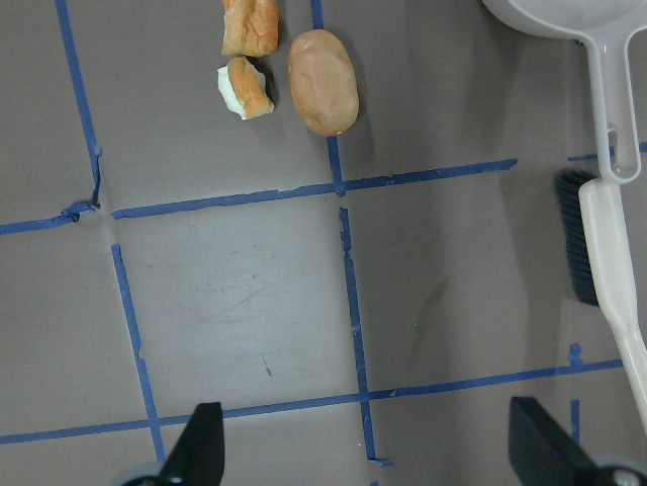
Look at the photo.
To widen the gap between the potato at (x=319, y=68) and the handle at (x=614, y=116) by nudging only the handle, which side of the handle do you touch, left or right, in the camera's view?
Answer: left
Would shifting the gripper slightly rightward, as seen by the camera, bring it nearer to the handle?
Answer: yes
